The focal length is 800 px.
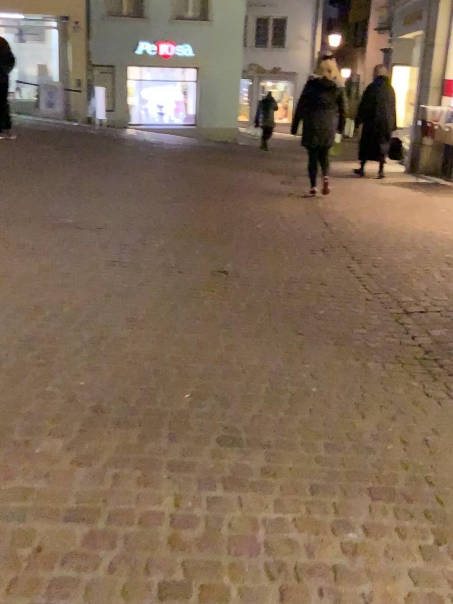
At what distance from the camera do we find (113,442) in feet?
9.26

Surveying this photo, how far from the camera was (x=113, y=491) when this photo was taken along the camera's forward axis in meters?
2.49

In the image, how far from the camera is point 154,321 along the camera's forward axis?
413 centimetres

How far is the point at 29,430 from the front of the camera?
2.85 meters

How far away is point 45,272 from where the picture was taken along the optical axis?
4.69m

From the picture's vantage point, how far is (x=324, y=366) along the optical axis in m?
3.77

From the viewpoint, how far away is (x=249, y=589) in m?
2.07

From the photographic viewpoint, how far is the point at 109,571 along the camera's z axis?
210cm

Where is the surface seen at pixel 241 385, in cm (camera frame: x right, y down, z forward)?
(6, 36, 344)

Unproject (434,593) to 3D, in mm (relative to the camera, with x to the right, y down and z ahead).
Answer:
(549, 771, 2133)

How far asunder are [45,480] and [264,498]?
695 millimetres

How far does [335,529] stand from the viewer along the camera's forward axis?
2.40 m

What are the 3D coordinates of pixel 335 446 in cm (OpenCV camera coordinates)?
(40, 53, 296)
